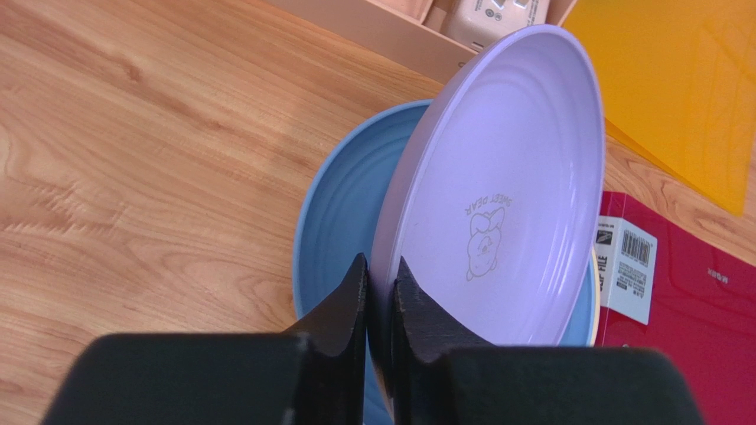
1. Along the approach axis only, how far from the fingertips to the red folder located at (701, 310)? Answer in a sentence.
The approach depth from the fingertips to the red folder located at (701, 310) is about 6.0 cm.
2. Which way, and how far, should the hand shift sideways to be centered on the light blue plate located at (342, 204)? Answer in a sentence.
To be in line with the light blue plate located at (342, 204), the fingertips should slide 2.2 cm left.
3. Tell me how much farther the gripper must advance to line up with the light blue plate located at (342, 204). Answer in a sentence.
Depth-wise, along the approach, the light blue plate located at (342, 204) lies in front of the fingers by 6.0 cm.
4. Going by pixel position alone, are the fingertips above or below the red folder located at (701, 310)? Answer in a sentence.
The fingertips appear above the red folder located at (701, 310) in the photo.
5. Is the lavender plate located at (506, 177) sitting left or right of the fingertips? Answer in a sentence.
To line up with the lavender plate located at (506, 177), the gripper must shift right.
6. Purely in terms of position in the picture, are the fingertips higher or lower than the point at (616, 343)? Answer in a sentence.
The fingertips are higher in the picture.
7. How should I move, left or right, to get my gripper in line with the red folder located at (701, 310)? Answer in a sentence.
The red folder located at (701, 310) is positioned to the gripper's right.
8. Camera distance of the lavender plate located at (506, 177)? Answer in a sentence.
Along the camera's viewing axis, the lavender plate located at (506, 177) is 17.7 cm out.
